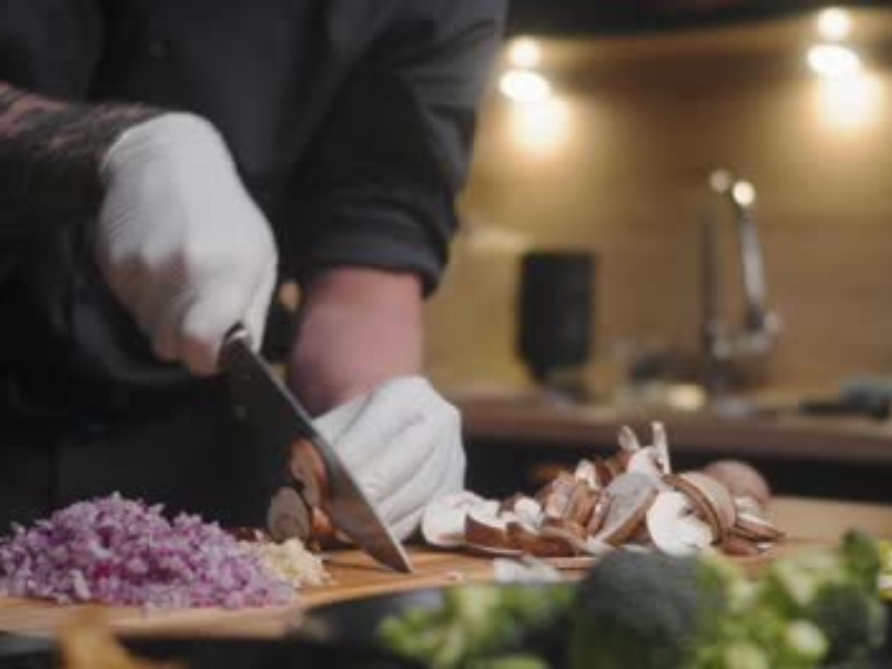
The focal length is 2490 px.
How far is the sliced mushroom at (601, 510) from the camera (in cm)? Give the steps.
Opposite edges: (609, 491), (589, 536)
True span ≈ 3.1 cm
Span in pixels = √((609 - 589)² + (536 - 491)²) = 49 px
Distance = focal length × true span / span in pixels = 2490 × 3.1 / 49 = 157.5 cm
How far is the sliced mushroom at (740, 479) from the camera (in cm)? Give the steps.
Opposite edges: (713, 461), (767, 504)
True span ≈ 5.0 cm
Span in pixels = √((767 - 713)² + (504 - 461)²) = 69 px
Distance = focal length × true span / span in pixels = 2490 × 5.0 / 69 = 180.4 cm
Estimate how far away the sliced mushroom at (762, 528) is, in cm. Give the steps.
Opposite edges: (735, 519), (784, 537)
True span ≈ 3.3 cm
Span in pixels = √((784 - 735)² + (537 - 519)²) = 52 px
Distance = focal length × true span / span in pixels = 2490 × 3.3 / 52 = 158.0 cm
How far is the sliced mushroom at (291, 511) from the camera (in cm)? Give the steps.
Opposite edges: (289, 486), (289, 539)
True span ≈ 3.4 cm
Span in pixels = 539 - 486 = 53 px
Distance = focal length × true span / span in pixels = 2490 × 3.4 / 53 = 159.7 cm
